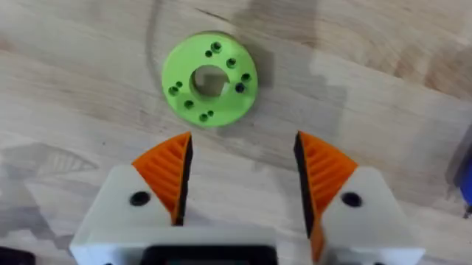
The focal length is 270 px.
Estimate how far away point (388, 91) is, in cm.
27.4
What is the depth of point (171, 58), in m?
0.239
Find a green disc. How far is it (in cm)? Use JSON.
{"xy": [212, 48], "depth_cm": 23.6}
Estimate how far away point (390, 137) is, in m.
0.298
